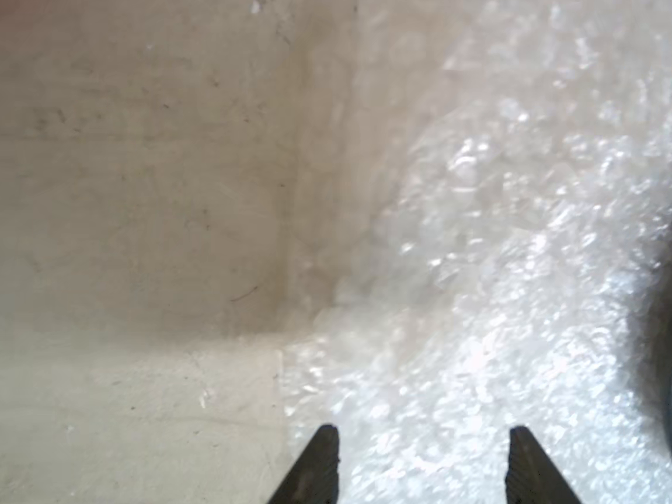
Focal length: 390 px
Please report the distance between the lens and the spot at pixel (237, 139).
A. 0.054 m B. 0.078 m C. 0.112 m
C.
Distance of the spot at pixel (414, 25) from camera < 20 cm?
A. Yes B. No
A.
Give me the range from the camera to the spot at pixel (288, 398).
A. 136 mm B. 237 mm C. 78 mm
A.
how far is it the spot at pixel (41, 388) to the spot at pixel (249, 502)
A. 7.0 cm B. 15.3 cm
A.
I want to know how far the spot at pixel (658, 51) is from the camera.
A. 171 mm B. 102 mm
B.
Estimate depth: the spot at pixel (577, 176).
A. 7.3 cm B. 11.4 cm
B.
